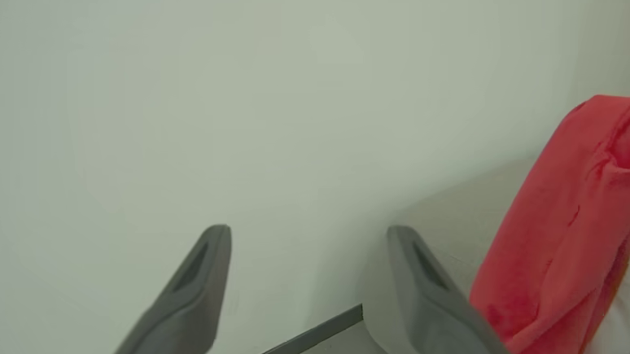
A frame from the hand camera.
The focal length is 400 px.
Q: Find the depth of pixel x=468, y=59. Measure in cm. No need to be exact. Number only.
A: 77
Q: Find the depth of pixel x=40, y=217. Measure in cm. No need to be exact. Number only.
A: 45
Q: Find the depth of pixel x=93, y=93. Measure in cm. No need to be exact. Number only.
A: 44
